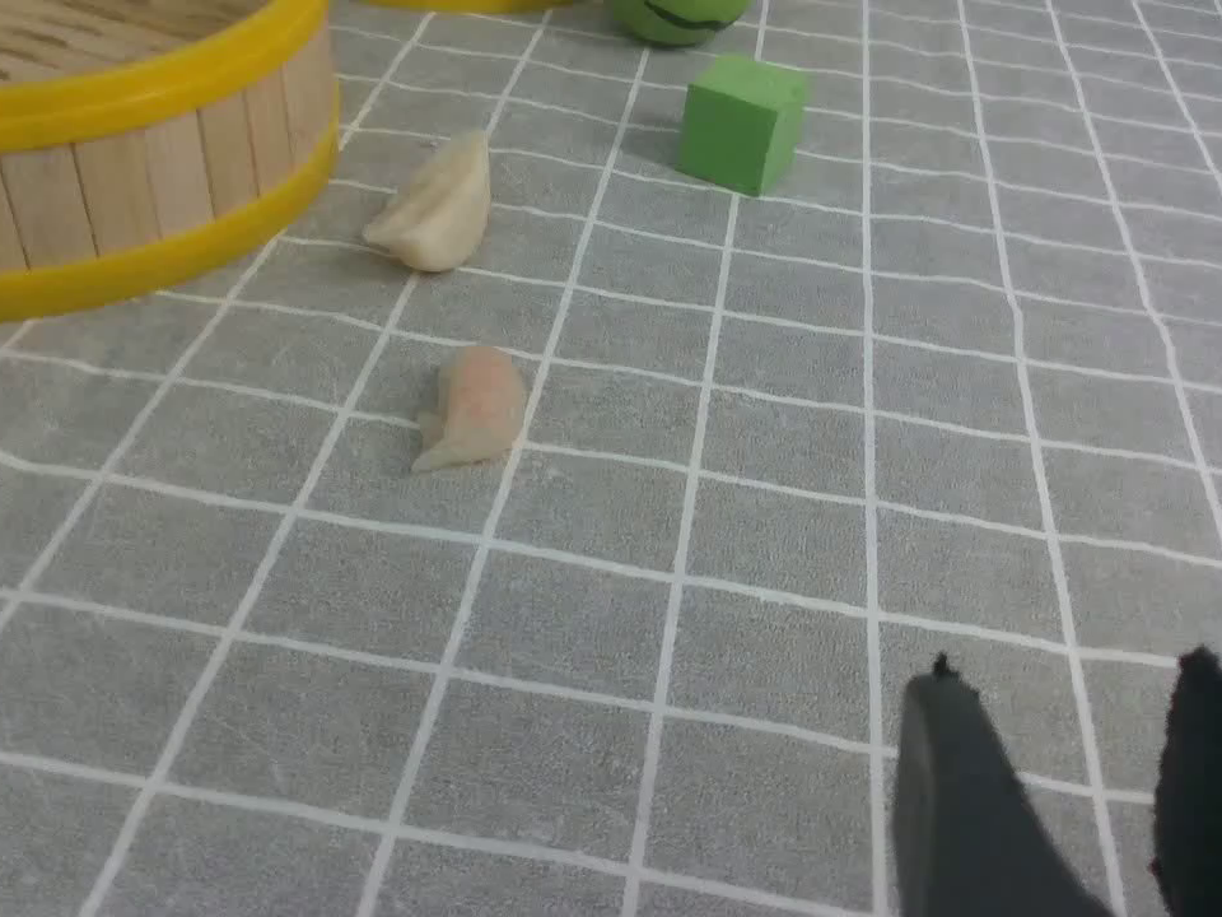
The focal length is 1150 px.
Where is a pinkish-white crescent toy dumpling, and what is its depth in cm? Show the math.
Pixel: (471, 428)
Opposite edges: (438, 407), (521, 418)
Size in pixels = √((521 - 438)² + (418 - 407)²) = 84 px
Actual size ≈ 2.3 cm
Distance = focal length · actual size / size in pixels = 1150 · 2.3 / 84 = 31.5 cm
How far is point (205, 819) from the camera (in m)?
0.227
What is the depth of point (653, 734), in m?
0.251
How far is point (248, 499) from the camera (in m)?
0.292
